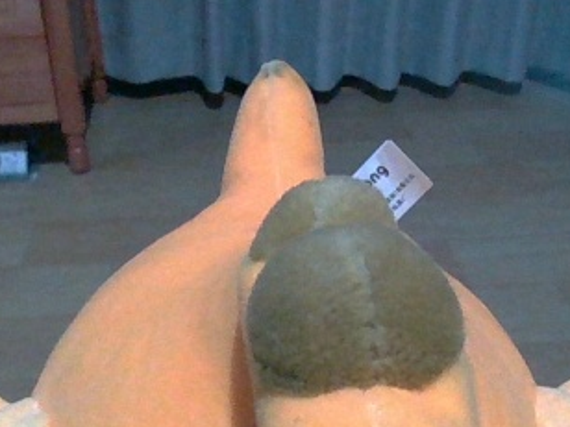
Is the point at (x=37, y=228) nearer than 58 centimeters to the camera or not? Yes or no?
no
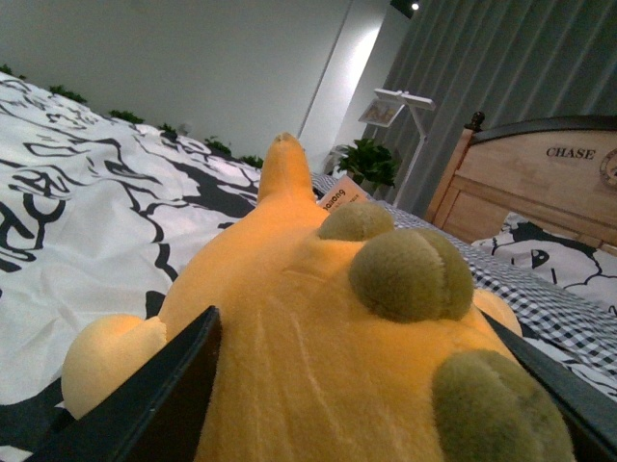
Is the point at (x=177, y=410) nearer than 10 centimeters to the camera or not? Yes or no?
yes
